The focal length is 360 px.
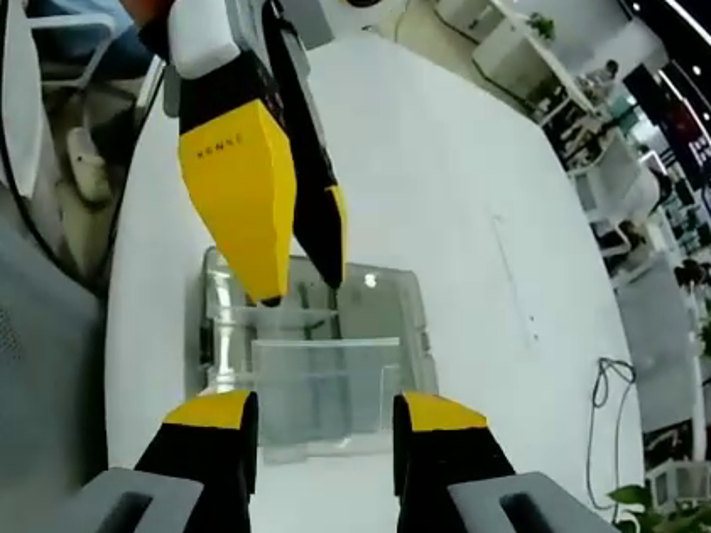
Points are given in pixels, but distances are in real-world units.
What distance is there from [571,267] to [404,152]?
52.2 centimetres

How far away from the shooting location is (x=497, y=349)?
483 millimetres

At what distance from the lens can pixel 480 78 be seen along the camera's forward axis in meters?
3.25

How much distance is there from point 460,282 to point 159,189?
1.318 feet

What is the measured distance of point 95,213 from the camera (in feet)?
2.90

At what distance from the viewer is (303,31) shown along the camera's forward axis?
5.83 inches

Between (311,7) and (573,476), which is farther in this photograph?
(573,476)

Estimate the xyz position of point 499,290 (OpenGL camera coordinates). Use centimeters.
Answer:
(23.0, -4.2, -54.1)

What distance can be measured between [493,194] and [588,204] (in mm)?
1574

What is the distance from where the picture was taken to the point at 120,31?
0.61 meters

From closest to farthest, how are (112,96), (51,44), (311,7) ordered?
(311,7)
(51,44)
(112,96)

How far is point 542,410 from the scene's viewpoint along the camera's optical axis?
0.49m

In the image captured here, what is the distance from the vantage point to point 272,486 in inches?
10.36

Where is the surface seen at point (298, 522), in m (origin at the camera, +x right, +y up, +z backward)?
(-0.045, -0.231, -0.258)

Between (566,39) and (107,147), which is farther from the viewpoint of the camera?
(566,39)

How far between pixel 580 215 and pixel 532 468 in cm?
82.3

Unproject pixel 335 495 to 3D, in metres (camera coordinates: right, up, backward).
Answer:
(-0.014, -0.217, -0.287)

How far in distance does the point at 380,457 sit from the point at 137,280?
11.33 inches

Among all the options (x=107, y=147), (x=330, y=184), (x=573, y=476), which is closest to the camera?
(x=330, y=184)

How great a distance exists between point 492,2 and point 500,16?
53.5 centimetres

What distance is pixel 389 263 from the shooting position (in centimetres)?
43.7

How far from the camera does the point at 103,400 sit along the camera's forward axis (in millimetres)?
226

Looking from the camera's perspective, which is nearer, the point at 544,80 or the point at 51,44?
the point at 51,44
